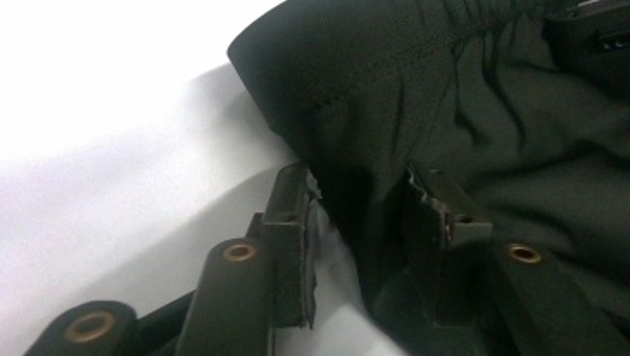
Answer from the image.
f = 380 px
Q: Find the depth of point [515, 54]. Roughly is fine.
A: 7 inches
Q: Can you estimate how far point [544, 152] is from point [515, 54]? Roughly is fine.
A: 2 inches
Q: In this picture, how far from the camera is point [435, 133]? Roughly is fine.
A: 6 inches
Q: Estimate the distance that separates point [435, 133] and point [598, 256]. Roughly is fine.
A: 3 inches
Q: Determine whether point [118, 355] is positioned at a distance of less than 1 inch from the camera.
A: No
